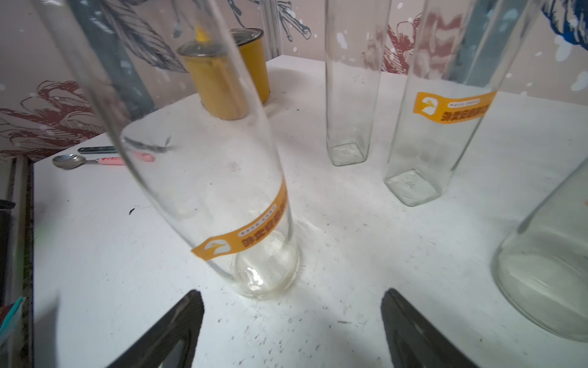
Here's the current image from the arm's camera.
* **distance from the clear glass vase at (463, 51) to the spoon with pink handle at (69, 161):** 594 mm
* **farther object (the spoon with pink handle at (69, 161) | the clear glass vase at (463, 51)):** the spoon with pink handle
